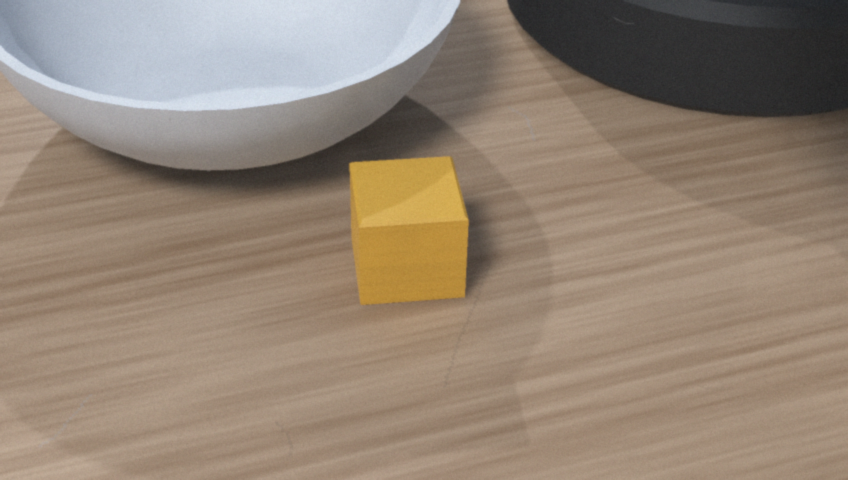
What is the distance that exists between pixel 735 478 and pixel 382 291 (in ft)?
0.292

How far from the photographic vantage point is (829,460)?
257 millimetres

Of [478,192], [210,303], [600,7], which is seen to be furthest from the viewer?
[600,7]

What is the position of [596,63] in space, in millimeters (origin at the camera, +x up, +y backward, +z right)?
(51, -362, 50)

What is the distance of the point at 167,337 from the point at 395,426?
0.191ft

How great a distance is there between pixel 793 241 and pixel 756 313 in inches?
1.21

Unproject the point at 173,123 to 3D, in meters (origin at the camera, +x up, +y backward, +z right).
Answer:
(0.027, -0.286, -0.057)

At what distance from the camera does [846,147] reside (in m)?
0.346

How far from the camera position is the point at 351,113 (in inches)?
11.87

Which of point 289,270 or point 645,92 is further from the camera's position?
point 645,92

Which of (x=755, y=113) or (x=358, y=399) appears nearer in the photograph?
(x=358, y=399)

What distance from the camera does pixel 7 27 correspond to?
1.091 feet

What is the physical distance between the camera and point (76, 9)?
0.362m

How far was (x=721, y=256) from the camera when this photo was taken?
1.010ft

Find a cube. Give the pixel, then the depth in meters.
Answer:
[408,230], 0.278 meters

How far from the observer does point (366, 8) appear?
0.372 meters

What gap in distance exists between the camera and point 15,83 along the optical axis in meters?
0.303

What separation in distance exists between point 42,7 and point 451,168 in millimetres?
137
